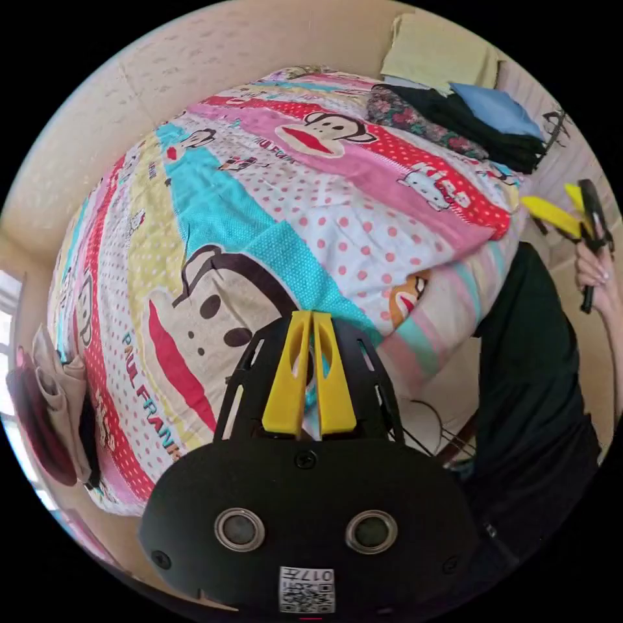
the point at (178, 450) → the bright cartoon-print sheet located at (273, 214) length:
30 cm
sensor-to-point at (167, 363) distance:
16 cm
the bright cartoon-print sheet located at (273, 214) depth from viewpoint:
22 cm
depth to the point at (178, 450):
13 cm
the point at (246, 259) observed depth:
19 cm
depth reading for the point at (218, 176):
25 cm
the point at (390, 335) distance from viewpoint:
16 cm
